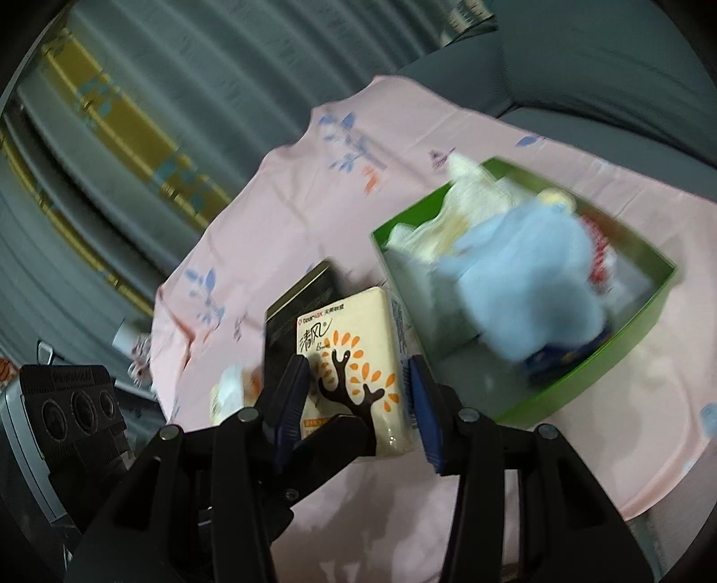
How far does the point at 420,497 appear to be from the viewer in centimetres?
17.9

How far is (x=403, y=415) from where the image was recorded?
9.4 centimetres

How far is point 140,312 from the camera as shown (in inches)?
43.69

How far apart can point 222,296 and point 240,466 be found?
2.406 ft

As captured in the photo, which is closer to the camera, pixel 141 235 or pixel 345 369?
pixel 345 369

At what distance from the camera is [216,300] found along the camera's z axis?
0.70 metres

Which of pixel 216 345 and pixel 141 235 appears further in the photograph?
pixel 141 235

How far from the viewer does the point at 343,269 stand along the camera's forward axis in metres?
0.47

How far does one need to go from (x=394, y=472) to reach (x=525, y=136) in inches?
21.27

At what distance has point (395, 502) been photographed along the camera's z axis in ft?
0.61

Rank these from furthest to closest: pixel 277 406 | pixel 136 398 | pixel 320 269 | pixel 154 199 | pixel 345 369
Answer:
pixel 136 398, pixel 154 199, pixel 320 269, pixel 345 369, pixel 277 406

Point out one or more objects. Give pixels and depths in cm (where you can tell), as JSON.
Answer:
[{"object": "green box", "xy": [637, 323]}, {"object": "crumpled white cloth", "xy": [453, 211], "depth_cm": 26.3}]

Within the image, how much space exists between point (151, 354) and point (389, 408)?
0.93 meters

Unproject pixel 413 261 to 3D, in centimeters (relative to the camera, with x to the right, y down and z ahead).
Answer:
(7.1, -4.3, 35.8)

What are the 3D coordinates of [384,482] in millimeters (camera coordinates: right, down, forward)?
(22, 170, 206)

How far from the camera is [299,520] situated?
0.22m

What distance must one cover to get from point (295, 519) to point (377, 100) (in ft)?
2.56

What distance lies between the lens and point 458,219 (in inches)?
10.20
